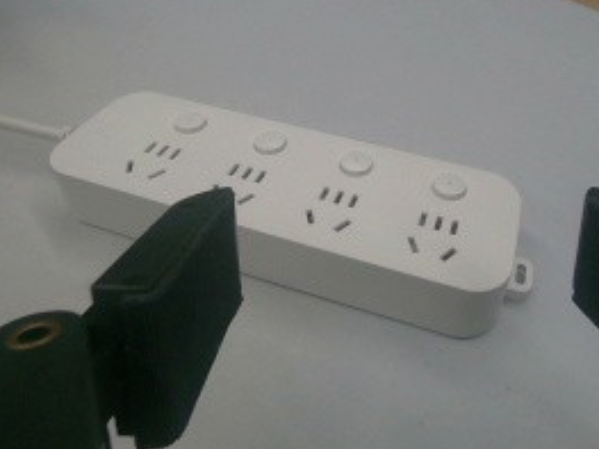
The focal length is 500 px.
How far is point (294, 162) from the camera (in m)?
0.218
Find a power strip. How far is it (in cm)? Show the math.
Pixel: (379, 226)
Edge pixels: (54, 150), (514, 265)
Span in pixels = sqrt((514 - 54)^2 + (265 - 150)^2) = 474 px
True span ≈ 19.9 cm
Depth = focal length * true span / span in pixels = 500 * 19.9 / 474 = 21.0 cm
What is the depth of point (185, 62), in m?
0.338
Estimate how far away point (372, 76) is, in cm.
33.7
